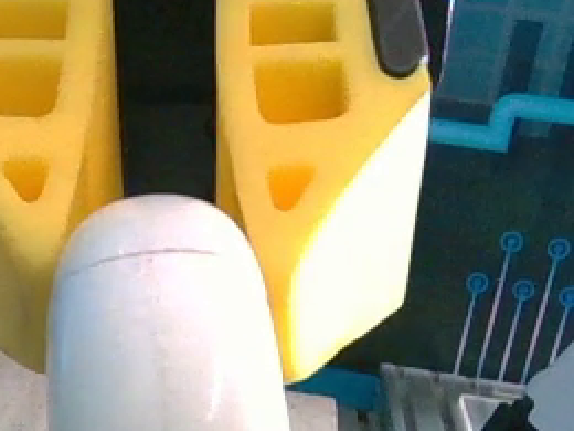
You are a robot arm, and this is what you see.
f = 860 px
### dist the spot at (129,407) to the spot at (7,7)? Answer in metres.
0.065 m.

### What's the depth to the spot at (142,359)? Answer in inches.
2.6 in.

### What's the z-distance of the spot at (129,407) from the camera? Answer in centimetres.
6.4 cm.

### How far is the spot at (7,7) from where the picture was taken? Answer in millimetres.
107 mm.

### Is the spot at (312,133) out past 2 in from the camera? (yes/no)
Yes.

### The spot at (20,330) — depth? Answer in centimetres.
9.2 cm.

